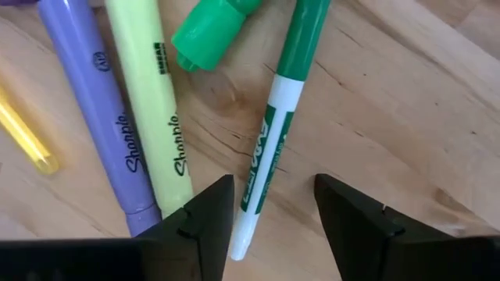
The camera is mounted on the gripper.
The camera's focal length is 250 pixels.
Looking from the camera, on which side of the purple highlighter located at [93, 109] would you fail to find the thick green highlighter located at [208, 28], left or right?
left
If y counts upward from the bottom of the image, does max(y of the thick green highlighter located at [208, 28], y of the purple highlighter located at [93, 109]) equal the y of the thick green highlighter located at [208, 28]?
yes
If the photo is rotated 180 degrees, on which side of the purple highlighter located at [93, 109] does the thick green highlighter located at [208, 28] appear, left or right?
left
